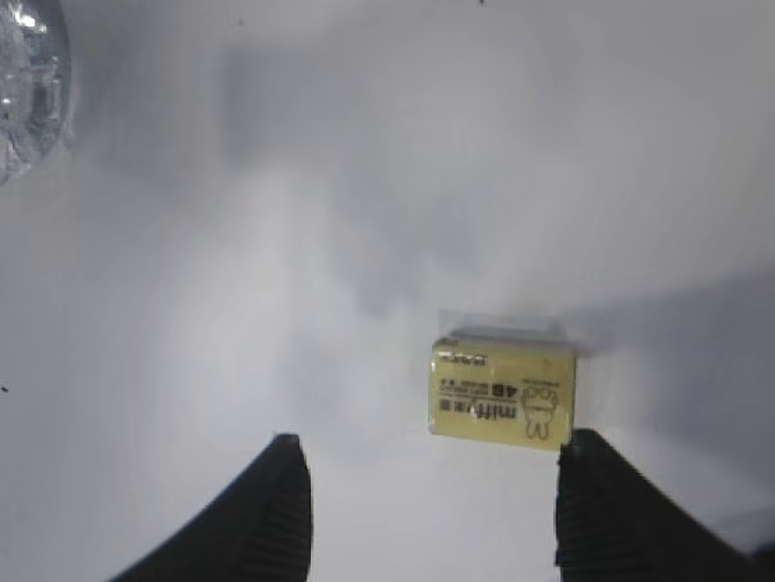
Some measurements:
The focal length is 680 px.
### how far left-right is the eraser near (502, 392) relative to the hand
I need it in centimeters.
It's 1.5cm right.

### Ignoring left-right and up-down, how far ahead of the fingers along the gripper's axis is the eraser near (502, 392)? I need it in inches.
It's 0.6in.

